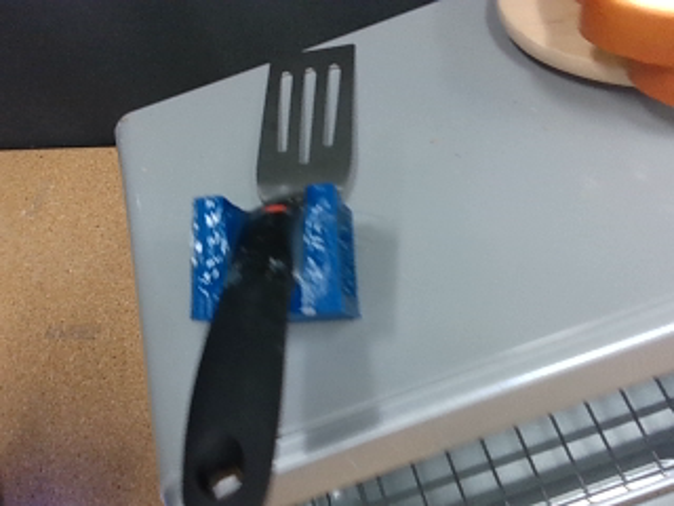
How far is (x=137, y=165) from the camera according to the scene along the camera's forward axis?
294 mm

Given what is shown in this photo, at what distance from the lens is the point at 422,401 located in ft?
0.720

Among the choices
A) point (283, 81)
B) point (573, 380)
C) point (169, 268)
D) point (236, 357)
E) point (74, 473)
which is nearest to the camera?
point (236, 357)

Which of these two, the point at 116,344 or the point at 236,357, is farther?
the point at 116,344

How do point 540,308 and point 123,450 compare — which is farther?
point 123,450

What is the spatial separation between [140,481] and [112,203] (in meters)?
0.267

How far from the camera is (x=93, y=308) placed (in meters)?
0.564

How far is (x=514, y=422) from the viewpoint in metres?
0.224

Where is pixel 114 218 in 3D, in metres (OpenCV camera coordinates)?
(-0.220, -0.032, 0.610)

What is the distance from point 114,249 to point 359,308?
41.4 cm

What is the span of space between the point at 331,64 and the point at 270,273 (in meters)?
0.141

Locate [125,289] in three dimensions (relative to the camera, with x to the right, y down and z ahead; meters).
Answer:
(-0.195, 0.033, 0.568)

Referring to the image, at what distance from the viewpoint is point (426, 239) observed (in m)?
0.247

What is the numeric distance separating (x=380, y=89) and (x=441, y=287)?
3.95 inches

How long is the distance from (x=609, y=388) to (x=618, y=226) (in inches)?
2.27

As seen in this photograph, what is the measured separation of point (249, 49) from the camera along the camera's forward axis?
539mm

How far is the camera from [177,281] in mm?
260

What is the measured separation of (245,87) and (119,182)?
1.219ft

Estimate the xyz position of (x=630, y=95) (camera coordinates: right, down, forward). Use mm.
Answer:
(112, -62, 257)

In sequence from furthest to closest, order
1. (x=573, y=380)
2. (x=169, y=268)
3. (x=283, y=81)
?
(x=283, y=81), (x=169, y=268), (x=573, y=380)

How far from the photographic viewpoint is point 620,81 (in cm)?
24.7

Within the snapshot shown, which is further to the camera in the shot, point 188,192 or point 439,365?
point 188,192

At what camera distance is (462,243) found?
0.797 ft
